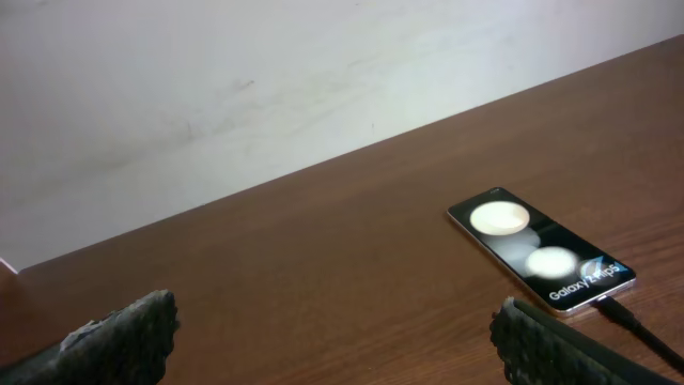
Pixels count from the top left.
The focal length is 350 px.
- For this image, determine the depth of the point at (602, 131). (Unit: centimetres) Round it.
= 45
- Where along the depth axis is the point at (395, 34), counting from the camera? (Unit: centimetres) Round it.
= 56
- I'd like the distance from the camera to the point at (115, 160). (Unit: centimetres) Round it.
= 58
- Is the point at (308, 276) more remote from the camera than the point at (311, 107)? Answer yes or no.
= No
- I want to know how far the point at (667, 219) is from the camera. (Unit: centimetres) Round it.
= 30
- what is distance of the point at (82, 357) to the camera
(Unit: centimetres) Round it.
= 7
